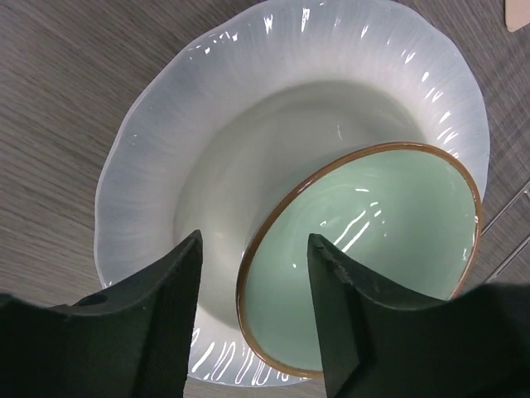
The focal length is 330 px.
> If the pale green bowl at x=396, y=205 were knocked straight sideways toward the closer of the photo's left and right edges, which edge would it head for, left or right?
right
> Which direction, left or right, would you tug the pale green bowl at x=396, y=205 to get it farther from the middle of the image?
right
